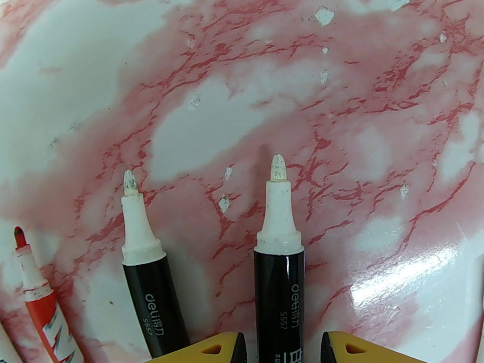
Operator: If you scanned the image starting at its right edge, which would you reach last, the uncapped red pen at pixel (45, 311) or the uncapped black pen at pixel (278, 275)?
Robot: the uncapped red pen
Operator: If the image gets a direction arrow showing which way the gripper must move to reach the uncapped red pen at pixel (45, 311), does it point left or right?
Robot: left
